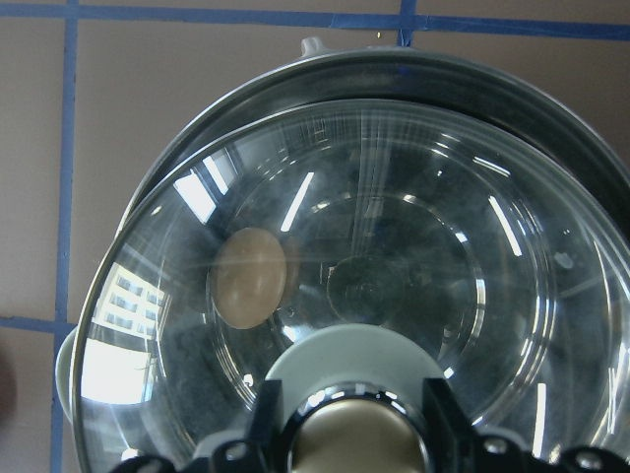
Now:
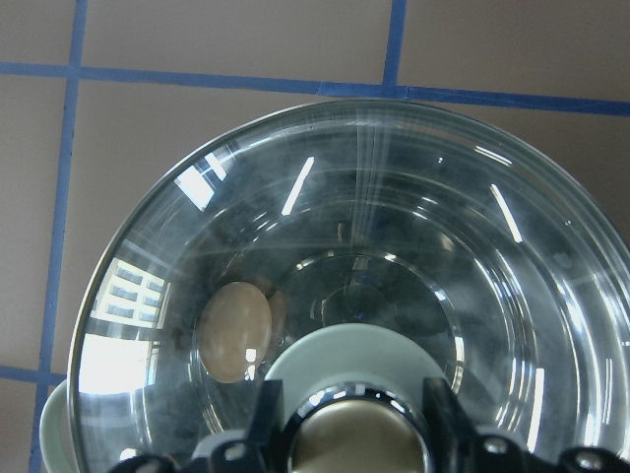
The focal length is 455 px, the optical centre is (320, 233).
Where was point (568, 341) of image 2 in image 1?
[602, 277]
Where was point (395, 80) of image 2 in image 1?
[413, 9]
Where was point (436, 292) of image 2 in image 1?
[458, 233]
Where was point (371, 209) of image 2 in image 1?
[390, 145]
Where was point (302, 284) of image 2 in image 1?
[316, 231]
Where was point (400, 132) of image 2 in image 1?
[422, 55]
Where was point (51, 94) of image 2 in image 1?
[50, 36]
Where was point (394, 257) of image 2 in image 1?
[412, 198]
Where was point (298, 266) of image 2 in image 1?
[313, 208]
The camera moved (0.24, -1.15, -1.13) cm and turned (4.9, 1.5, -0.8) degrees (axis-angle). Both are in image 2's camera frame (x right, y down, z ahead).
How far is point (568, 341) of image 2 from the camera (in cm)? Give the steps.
Match in image 1: (602, 277)
Lens distortion: small
Corrected for the turn = (602, 277) rotated by (-4.9, -1.5, 0.8) degrees = (588, 320)
Disparity in y = 320 - 341 = -21 px
Pixels from centre = 320 - 233 = 87 px
Depth = (focal length · move down - pixels from centre · move ahead) / disparity = (455 · (-1.15) - 87 · (-1.13)) / (-21) = (-523.25 - (-98.31)) / (-21) = -424.94 / (-21) = 20.2 cm
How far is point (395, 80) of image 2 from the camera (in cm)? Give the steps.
Match in image 1: (413, 9)
Lens distortion: small
Corrected for the turn = (413, 9) rotated by (-4.9, -1.5, 0.8) degrees = (400, 58)
Disparity in y = 58 - 80 = -22 px
Pixels from centre = 58 - 233 = -175 px
Depth = (focal length · move down - pixels from centre · move ahead) / disparity = (455 · (-1.15) - (-175) · (-1.13)) / (-22) = (-523.25 - 197.75) / (-22) = -721 / (-22) = 32.8 cm
